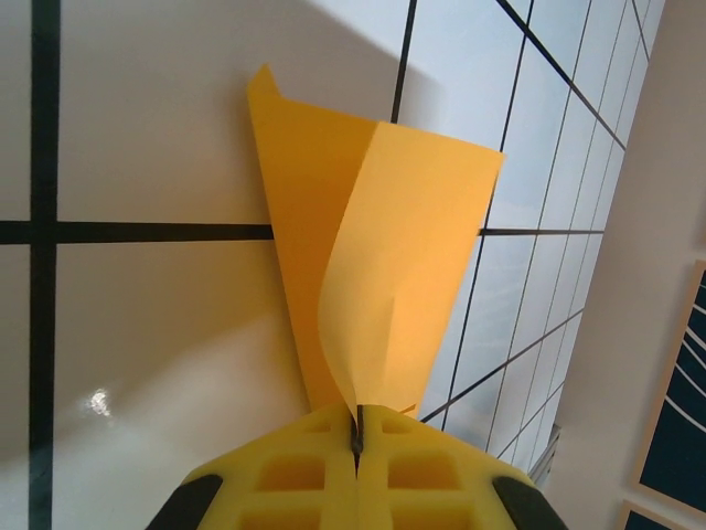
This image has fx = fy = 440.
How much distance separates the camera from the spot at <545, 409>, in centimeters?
51.9 cm
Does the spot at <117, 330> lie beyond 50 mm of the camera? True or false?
true
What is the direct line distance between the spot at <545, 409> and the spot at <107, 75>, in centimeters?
56.0 cm
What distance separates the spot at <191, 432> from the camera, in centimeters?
11.1 cm
